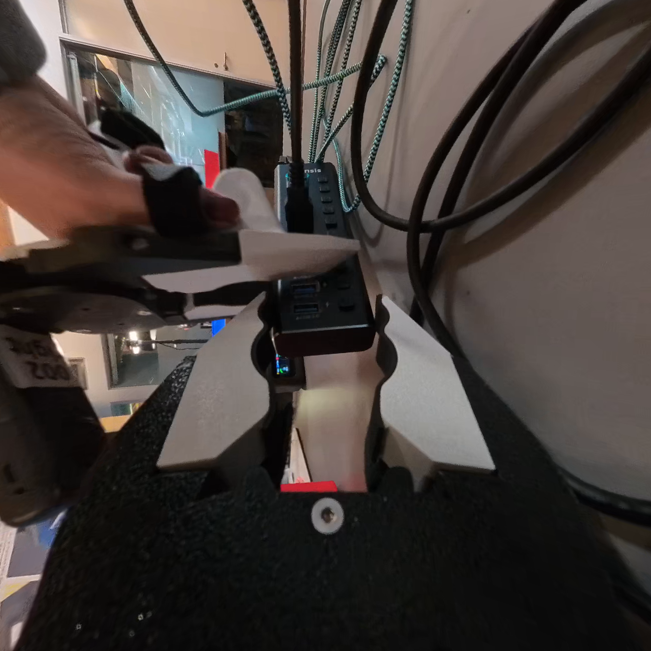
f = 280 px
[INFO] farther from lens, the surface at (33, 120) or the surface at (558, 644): surface at (33, 120)
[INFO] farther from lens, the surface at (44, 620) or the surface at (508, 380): surface at (508, 380)
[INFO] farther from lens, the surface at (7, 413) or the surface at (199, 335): surface at (199, 335)
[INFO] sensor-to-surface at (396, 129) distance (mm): 147
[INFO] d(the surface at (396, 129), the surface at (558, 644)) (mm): 184
